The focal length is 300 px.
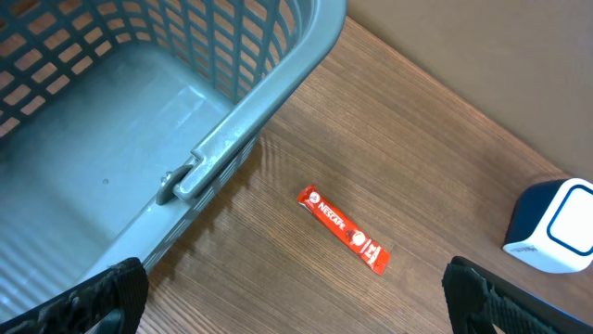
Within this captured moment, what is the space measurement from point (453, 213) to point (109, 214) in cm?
48.3

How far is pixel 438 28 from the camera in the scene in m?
0.450

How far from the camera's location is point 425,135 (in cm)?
49.0

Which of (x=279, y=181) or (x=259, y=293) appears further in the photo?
(x=279, y=181)

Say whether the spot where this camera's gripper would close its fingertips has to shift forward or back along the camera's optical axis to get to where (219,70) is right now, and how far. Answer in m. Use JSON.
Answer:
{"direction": "forward", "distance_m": 0.272}

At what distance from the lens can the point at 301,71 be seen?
6.27 inches

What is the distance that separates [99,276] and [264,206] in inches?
13.58

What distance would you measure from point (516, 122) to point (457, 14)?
0.701 ft

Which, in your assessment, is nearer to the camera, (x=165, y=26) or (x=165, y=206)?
(x=165, y=206)

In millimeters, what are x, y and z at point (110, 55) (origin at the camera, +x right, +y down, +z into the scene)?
(-256, -154, 410)

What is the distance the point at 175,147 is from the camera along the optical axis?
1.324ft

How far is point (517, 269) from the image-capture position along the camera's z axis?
0.454 m

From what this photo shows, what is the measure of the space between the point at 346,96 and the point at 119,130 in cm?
33.7

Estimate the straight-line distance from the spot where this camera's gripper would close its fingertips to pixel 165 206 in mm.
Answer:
87

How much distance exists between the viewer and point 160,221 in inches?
5.93

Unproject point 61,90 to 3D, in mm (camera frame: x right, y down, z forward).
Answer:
(-305, -100, 385)

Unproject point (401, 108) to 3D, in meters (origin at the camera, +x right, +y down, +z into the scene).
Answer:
(0.173, -0.098, 0.497)

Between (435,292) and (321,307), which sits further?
(435,292)

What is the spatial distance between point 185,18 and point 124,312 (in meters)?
0.313

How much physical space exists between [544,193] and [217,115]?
483 mm

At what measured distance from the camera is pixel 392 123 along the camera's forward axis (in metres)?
0.487

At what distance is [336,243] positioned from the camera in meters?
0.423

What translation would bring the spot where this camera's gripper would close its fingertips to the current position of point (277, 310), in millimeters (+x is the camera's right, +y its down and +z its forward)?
(-24, 152, 294)

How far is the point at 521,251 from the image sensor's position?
1.432ft

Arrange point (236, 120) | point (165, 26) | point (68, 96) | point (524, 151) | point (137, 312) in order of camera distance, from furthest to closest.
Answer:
point (524, 151)
point (68, 96)
point (165, 26)
point (236, 120)
point (137, 312)

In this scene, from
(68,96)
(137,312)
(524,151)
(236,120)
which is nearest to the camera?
(137,312)

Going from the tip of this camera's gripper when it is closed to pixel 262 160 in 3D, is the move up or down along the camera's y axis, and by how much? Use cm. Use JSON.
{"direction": "up", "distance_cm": 4.5}
